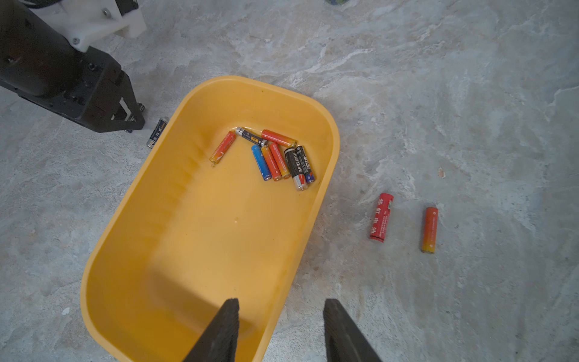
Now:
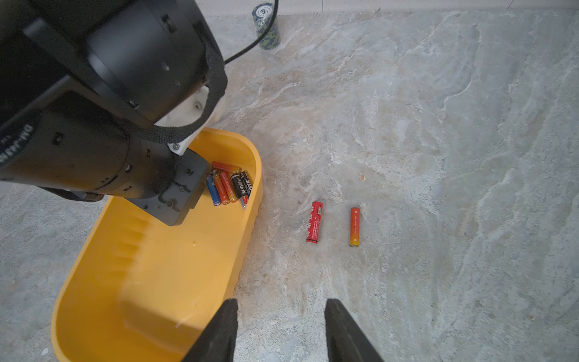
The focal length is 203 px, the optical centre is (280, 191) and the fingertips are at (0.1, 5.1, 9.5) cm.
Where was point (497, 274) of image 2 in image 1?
out of view
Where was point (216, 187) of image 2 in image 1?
[266, 159]
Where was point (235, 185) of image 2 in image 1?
[291, 160]
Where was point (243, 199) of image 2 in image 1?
[299, 178]
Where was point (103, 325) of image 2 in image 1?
[132, 295]
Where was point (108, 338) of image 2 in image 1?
[138, 310]
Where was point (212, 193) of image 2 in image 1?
[261, 166]
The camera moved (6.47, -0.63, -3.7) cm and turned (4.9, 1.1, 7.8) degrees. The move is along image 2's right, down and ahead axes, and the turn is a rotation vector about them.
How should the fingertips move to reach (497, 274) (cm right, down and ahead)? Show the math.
Match in image 1: out of view, so can't triangulate
Depth ≈ 21.4 cm
Right of the camera ≈ 23.0 cm
Down from the camera ≈ 8.1 cm
Offset = (right, down, depth) − fingertips = (23.0, 8.1, 21.4) − (0.1, 5.1, 9.5) = (22.9, 3.0, 11.9) cm
Between the fingers? no
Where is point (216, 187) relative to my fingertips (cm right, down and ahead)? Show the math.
Match in image 1: (266, 159)
Lens distortion: small
With the camera's turn undone = (266, 159) rotated by (-4.9, -1.1, -7.8) degrees = (259, 179)
Shift in x = 259 − 216 = 43 px
Pixels from centre = 259 − 280 = -21 px
Depth = (focal length × move right − pixels from centre × move ahead) ÷ shift = (203 × 6.47 − (-21) × (-3.7)) ÷ 43 = (1313.41 − 77.7) ÷ 43 = 1235.71 ÷ 43 = 28.7 cm
Right of the camera = (x − centre x) × depth ÷ focal length = (216 − 280) × 28.7 ÷ 203 = -9.0 cm
Down from the camera = (y − centre y) × depth ÷ focal length = (187 − 191) × 28.7 ÷ 203 = -0.6 cm
Offset = (right, down, depth) − fingertips = (-9.0, -0.6, 28.7) − (0.1, 5.1, 9.5) = (-9.1, -5.7, 19.2) cm
Between the fingers? no
